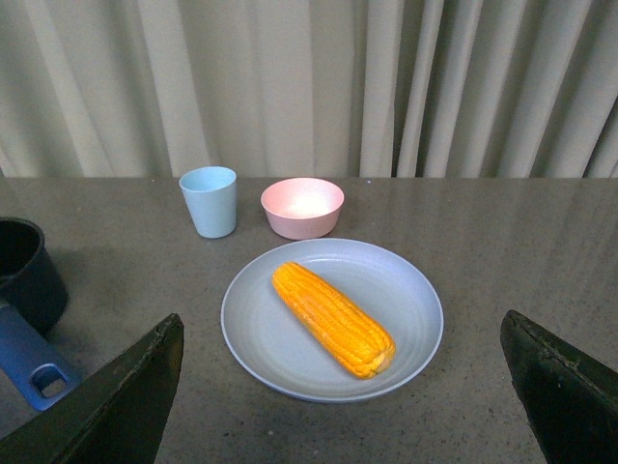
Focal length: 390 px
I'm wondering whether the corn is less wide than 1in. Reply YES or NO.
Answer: NO
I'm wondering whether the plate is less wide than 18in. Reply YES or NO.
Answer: YES
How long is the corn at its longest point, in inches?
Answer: 5.9in
